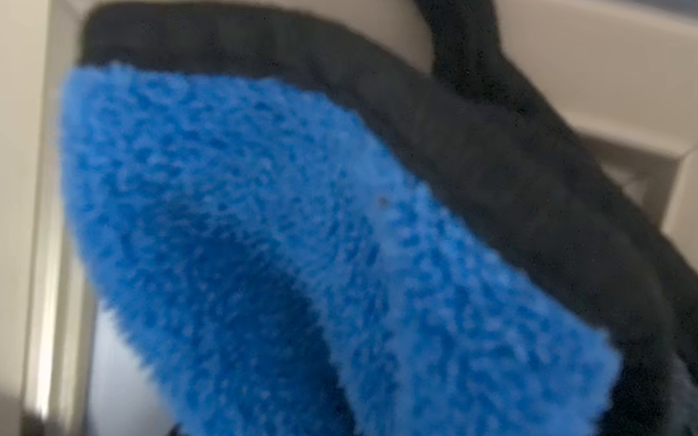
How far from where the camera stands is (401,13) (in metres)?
0.09

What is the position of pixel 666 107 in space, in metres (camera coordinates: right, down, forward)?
(0.051, -0.016, 0.080)

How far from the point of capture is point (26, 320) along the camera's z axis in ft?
0.39

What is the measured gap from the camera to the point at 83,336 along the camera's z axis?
12.9 centimetres

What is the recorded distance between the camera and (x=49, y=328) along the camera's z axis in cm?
12.0

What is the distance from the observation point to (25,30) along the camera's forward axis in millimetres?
107

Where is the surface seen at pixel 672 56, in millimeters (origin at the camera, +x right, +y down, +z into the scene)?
(49, -23, 77)

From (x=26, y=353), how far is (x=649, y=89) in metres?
0.12

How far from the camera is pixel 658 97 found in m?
0.08

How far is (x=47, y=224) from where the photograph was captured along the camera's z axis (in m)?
0.12

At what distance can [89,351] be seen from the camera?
13.2cm

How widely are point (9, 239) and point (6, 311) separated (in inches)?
0.53

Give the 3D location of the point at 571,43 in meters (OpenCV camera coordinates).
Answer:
(0.035, -0.025, 0.081)

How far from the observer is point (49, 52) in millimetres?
108
